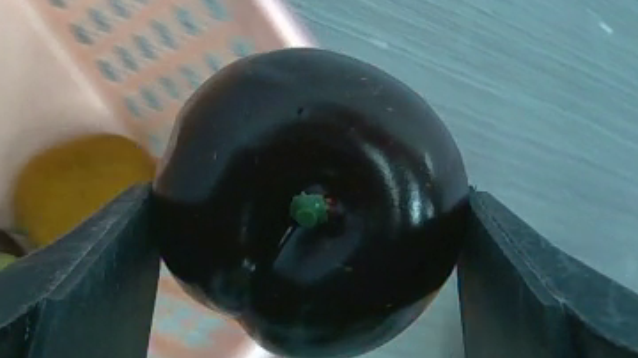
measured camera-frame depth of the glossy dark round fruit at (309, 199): 4.8 inches.
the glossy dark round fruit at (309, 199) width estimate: 2.3 inches.
